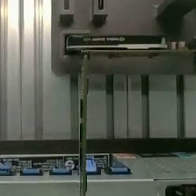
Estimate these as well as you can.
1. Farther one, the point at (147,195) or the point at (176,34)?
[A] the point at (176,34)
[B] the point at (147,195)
[A]
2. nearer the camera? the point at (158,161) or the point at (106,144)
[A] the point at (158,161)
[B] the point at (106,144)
[A]
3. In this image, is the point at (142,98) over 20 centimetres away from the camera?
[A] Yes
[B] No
[A]
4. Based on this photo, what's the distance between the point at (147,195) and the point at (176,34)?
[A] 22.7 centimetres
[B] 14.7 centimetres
[A]
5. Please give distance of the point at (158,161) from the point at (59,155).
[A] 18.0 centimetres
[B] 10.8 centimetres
[B]
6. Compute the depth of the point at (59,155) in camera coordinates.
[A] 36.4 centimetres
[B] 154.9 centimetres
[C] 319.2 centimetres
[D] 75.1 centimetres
[A]
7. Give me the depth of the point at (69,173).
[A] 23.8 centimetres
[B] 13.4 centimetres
[A]
